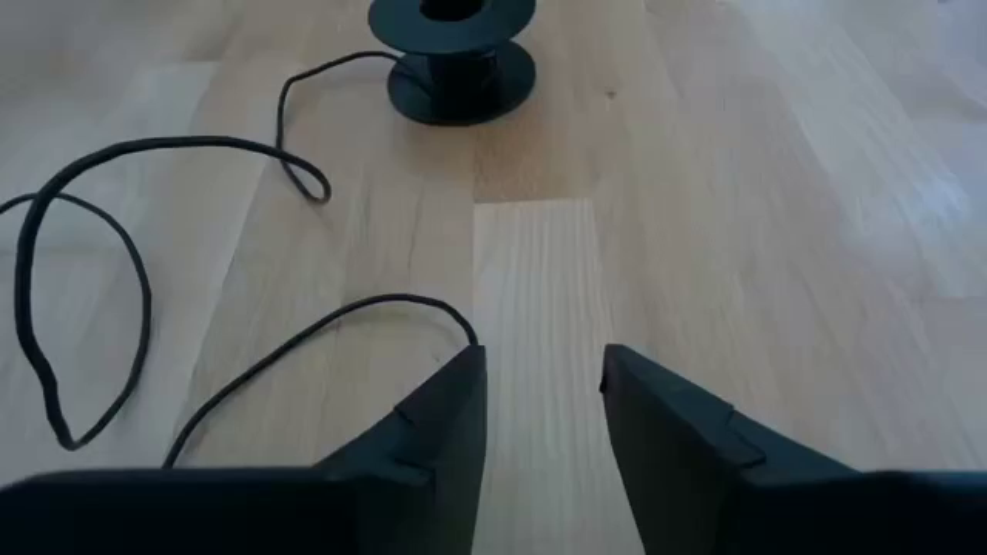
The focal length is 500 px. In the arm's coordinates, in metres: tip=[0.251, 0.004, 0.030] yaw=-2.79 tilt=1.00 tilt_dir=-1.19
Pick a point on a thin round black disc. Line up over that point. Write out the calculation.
Thin round black disc: at (474, 108)
Going straight down, the gripper lands at: (543, 431)
Offset right in the picture ≈ -0.023 m
Offset up in the picture ≈ 0.140 m
Picture right, in the arm's axes = (cos(yaw), sin(yaw)) = (cos(-2.79), sin(-2.79)) = (-0.939, -0.344)
Picture up, in the arm's axes = (-sin(yaw), cos(yaw)) = (0.344, -0.939)
Move = offset right · picture right + offset up · picture up = -0.023 · (-0.939, -0.344) + 0.140 · (0.344, -0.939) = (0.070, -0.124) m
Target = tip + move = (0.251, 0.004) + (0.070, -0.124) = (0.321, -0.120) m
Length of the move = √(0.070² + (-0.124)²) = 0.142 m
Lined up before moving (within 0.02 m)? 0.142 ≥ 0.02, so no
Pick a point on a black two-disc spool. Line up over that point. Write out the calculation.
Black two-disc spool: at (451, 33)
Going straight down, the gripper lands at: (543, 431)
Offset right in the picture ≈ -0.030 m
Offset up in the picture ≈ 0.144 m
Picture right, in the arm's axes = (cos(yaw), sin(yaw)) = (cos(-2.79), sin(-2.79)) = (-0.939, -0.344)
Picture up, in the arm's axes = (-sin(yaw), cos(yaw)) = (0.344, -0.939)
Move = offset right · picture right + offset up · picture up = -0.030 · (-0.939, -0.344) + 0.144 · (0.344, -0.939) = (0.078, -0.125) m
Target = tip + move = (0.251, 0.004) + (0.078, -0.125) = (0.329, -0.121) m
Length of the move = √(0.078² + (-0.125)²) = 0.147 m
Lined up before moving (within 0.02 m)? 0.147 ≥ 0.02, so no
